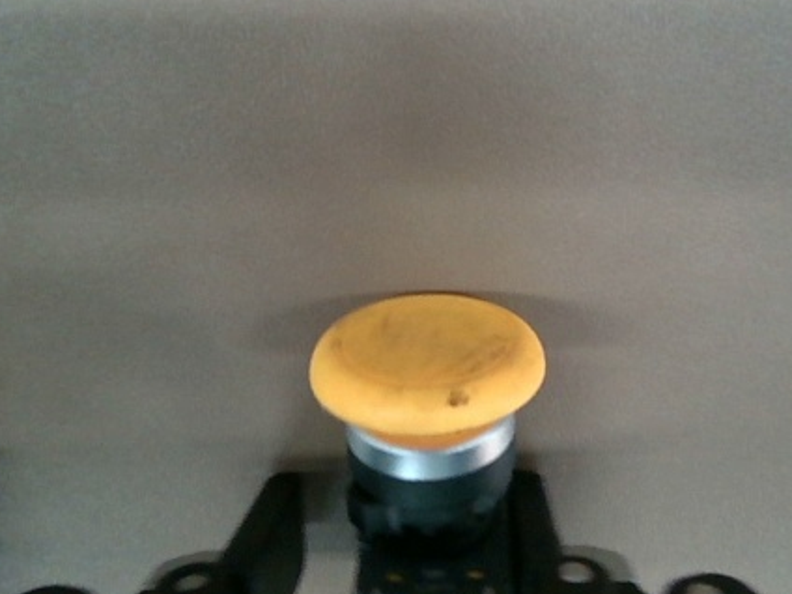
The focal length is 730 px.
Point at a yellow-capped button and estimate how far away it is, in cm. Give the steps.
Location: (430, 365)
Edges: (313, 383), (542, 350)
Apparent size = √((542 - 313)² + (383 - 350)²) = 231 px
Actual size ≈ 3.8 cm
Depth = focal length · actual size / apparent size = 730 · 3.8 / 231 = 12.0 cm
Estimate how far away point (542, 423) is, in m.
0.15
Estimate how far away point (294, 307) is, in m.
0.14
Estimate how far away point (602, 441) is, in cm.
14.9
